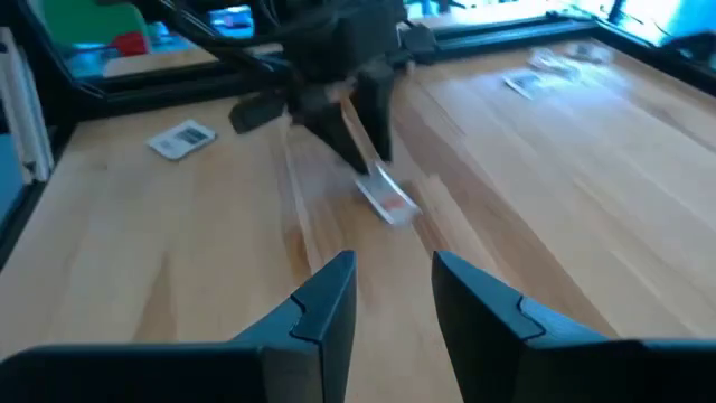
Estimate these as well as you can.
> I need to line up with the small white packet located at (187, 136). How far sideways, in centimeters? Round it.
21 centimetres to the left.
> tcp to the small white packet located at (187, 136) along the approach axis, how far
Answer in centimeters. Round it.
Roughly 29 centimetres.
